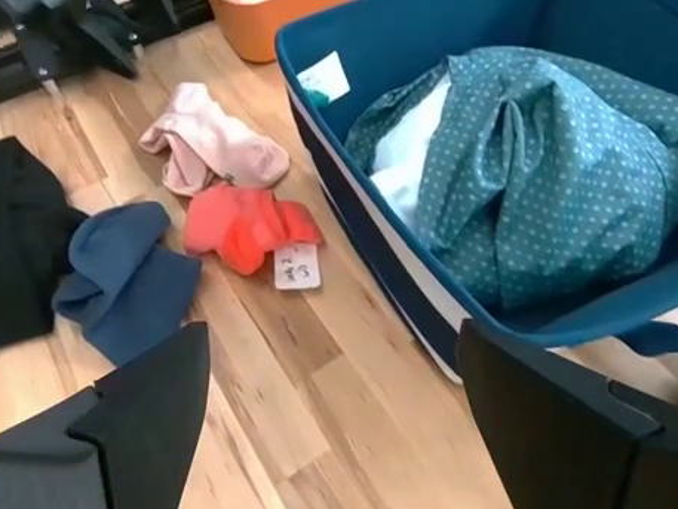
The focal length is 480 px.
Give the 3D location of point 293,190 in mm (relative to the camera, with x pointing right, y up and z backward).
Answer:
(-43, 59, -441)

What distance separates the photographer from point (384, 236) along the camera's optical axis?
11.25 inches

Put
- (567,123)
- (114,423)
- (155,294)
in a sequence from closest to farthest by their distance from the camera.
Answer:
(114,423) < (567,123) < (155,294)

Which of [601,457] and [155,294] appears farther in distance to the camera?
[155,294]

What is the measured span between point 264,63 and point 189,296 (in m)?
0.311

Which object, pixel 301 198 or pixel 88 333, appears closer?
pixel 88 333

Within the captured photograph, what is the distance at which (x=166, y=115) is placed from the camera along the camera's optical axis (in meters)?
0.462

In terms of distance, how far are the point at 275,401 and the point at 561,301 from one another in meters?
0.216

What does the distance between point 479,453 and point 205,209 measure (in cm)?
26.3

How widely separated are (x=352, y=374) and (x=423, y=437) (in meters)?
0.062

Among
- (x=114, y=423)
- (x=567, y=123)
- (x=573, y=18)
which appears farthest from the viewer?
(x=573, y=18)

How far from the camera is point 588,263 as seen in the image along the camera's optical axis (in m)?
0.333

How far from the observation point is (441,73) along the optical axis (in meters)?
0.421

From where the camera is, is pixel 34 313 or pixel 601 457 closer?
pixel 601 457

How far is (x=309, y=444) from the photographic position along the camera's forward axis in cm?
31.8

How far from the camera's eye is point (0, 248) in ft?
1.134

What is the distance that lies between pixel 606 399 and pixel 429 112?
12.94 inches

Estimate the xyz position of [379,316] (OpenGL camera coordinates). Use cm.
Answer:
(2.9, -4.7, -37.0)

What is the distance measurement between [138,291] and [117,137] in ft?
0.683

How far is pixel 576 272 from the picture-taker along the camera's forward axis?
1.098 ft

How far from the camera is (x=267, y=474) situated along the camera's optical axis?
30.7 centimetres

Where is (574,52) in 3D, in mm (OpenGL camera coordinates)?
(206, 178, -441)

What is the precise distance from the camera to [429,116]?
14.46 inches
